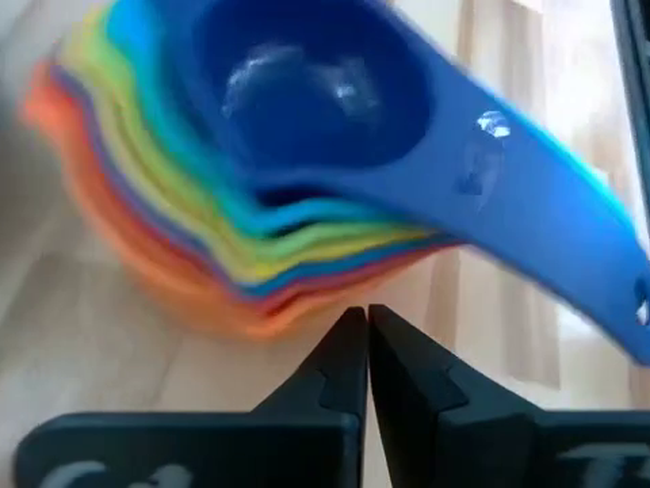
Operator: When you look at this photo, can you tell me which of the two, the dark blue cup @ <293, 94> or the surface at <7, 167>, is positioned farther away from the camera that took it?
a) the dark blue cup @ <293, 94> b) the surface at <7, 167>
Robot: b)
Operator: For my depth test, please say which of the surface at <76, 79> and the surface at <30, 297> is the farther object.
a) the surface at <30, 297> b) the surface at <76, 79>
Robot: a)
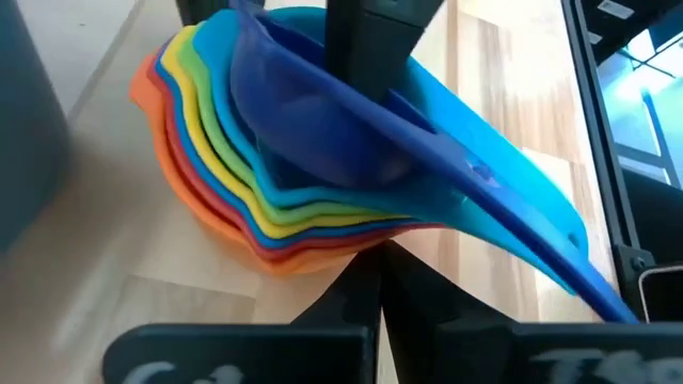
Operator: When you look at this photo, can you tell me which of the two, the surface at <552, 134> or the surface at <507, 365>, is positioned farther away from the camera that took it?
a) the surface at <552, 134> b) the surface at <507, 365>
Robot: a)
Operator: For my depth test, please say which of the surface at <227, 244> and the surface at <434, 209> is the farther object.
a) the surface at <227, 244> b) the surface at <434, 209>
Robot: a)
